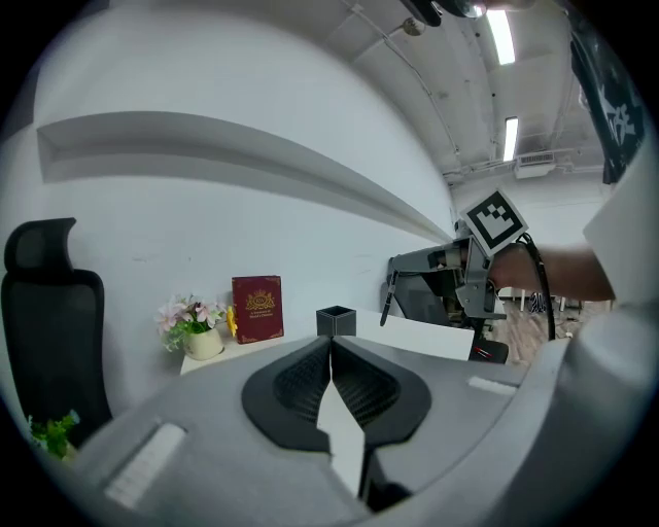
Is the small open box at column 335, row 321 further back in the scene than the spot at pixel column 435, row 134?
No.
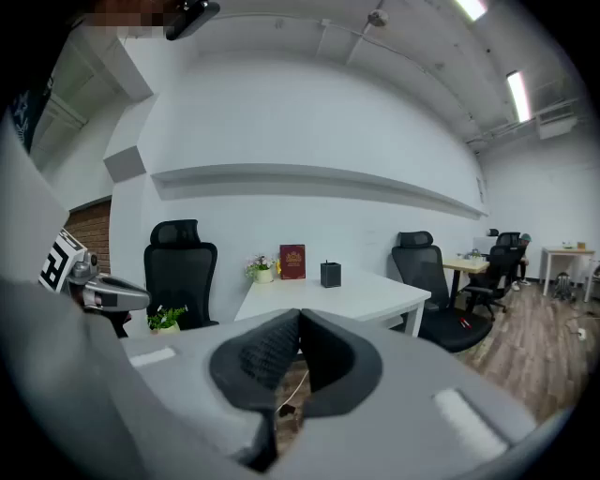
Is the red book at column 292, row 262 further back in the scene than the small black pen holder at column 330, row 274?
Yes.
